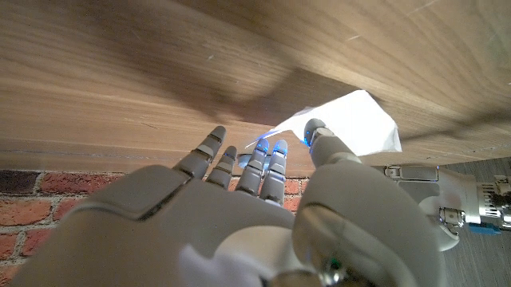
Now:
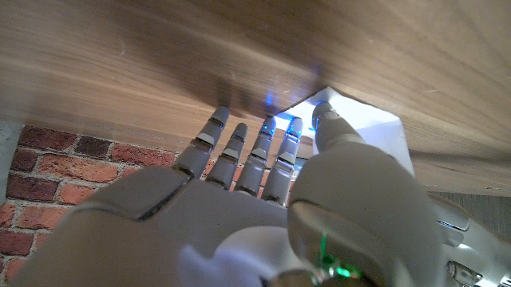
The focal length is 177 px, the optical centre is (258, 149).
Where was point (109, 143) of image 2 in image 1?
[37, 175]
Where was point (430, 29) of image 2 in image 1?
out of view
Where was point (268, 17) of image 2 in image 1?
out of view
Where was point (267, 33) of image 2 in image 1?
out of view
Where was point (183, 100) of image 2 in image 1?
[98, 89]
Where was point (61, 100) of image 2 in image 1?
out of view
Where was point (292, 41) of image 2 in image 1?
out of view
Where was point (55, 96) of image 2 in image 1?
out of view
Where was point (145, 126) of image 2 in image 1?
[72, 140]
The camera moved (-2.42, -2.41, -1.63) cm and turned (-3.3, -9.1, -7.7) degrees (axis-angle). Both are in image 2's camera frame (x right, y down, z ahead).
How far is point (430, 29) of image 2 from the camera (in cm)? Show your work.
In image 1: out of view, so can't triangulate
Depth by eye ≈ 7.0 cm
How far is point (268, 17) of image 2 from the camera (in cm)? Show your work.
In image 1: out of view, so can't triangulate
Depth by eye ≈ 7.6 cm
